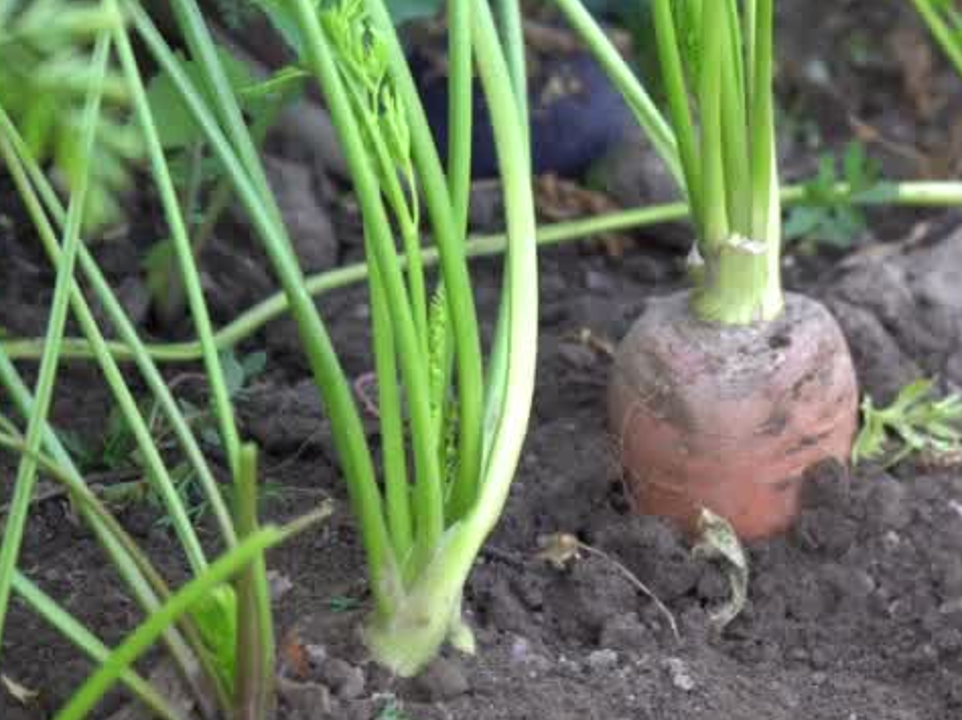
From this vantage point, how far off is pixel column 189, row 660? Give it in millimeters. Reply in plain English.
Seen from the camera, pixel column 189, row 660 lies at a depth of 516 millimeters.
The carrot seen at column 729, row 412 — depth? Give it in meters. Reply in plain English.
In camera coordinates, the carrot seen at column 729, row 412 has a depth of 0.577 meters.
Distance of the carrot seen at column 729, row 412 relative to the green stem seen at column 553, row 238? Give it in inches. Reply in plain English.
The straight-line distance between the green stem seen at column 553, row 238 and the carrot seen at column 729, row 412 is 2.5 inches.
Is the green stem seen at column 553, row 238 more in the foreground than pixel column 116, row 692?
no
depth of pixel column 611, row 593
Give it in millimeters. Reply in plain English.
The depth of pixel column 611, row 593 is 565 millimeters.
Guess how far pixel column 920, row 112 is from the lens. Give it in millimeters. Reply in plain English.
From the viewpoint of this photo, pixel column 920, row 112 is 728 millimeters away.
